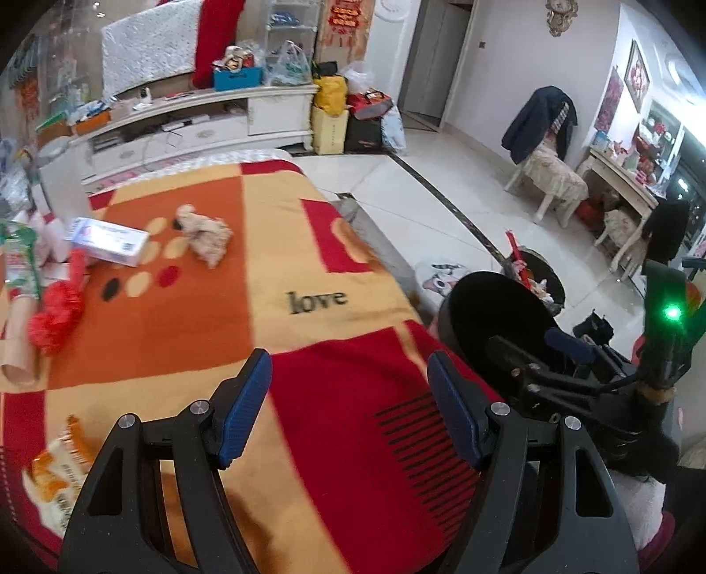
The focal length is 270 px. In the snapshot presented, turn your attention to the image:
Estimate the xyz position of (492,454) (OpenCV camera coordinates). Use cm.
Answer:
(4.0, 4.6, 5.8)

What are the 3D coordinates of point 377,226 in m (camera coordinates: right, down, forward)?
(0.126, -0.280, 1.211)

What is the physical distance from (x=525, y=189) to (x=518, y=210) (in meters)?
0.428

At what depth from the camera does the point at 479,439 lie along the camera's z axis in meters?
0.064

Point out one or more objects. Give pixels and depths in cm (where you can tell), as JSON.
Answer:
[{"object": "crumpled paper wad", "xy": [205, 234], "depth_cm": 25.1}, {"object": "red pom-pom", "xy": [55, 314]}, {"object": "white box", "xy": [108, 241]}, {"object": "orange snack wrapper", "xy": [53, 473]}, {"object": "white TV cabinet", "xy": [283, 115], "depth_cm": 142.0}, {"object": "bin", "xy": [490, 309], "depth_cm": 39.2}]

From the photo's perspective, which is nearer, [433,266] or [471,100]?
[433,266]

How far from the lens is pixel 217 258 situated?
0.262 m

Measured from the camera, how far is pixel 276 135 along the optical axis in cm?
150.4

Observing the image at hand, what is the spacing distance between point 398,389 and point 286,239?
209 mm

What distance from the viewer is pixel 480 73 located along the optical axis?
2.036 metres

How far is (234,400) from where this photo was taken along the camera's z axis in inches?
3.06

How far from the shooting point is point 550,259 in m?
1.358

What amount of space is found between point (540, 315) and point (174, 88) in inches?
86.62

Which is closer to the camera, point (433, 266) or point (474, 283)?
point (474, 283)

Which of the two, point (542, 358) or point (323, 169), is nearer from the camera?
point (542, 358)

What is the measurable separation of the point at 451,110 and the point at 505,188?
1565mm

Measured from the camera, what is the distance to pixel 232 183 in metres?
0.385

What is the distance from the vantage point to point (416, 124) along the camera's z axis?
9.164ft
